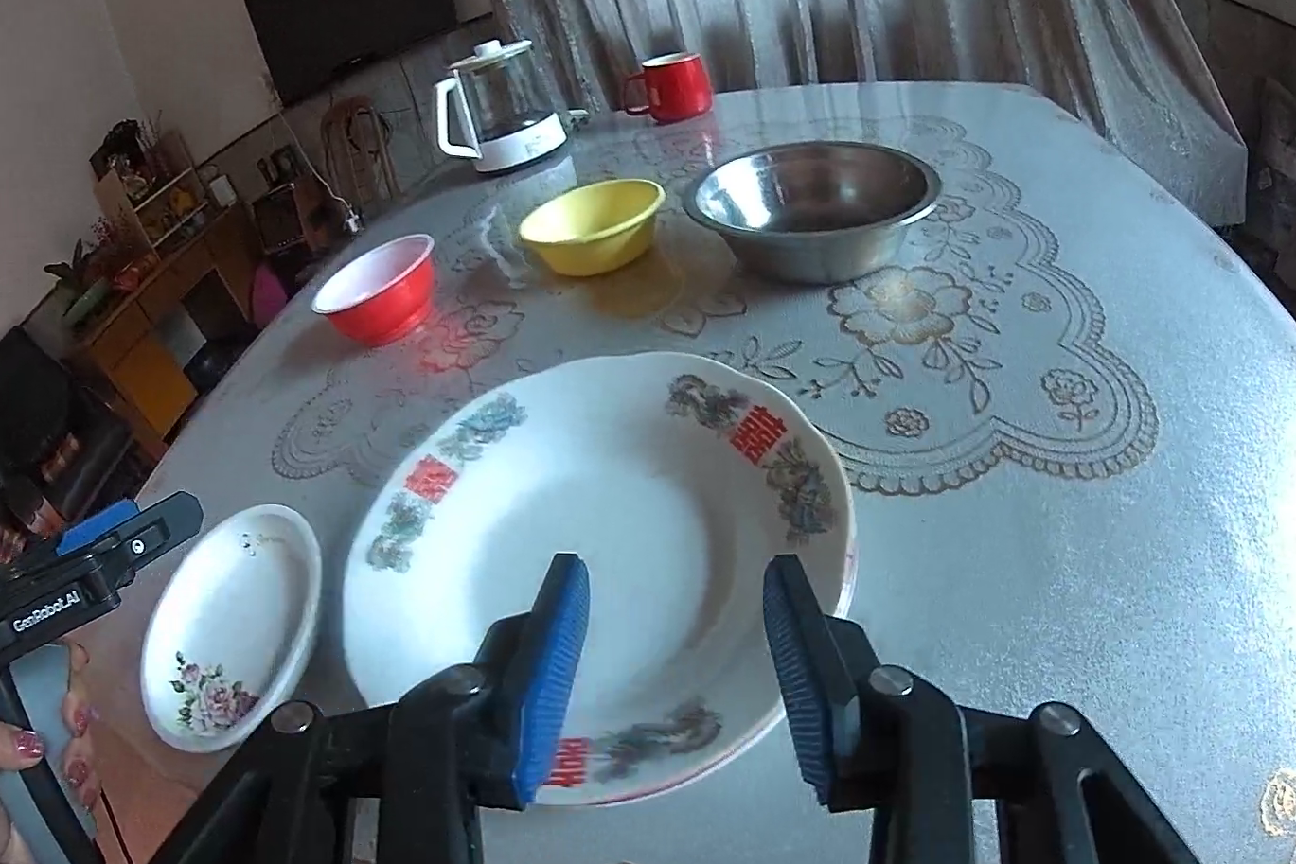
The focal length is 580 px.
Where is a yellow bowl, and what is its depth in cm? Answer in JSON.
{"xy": [579, 238], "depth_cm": 39.5}
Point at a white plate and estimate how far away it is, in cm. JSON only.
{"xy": [668, 469], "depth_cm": 25.6}
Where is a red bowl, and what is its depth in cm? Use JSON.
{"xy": [380, 294], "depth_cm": 39.4}
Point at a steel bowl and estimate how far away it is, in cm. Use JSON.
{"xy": [806, 213], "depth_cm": 41.3}
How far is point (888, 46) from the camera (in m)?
1.50
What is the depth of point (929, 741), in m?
0.06
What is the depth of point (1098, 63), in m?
1.10
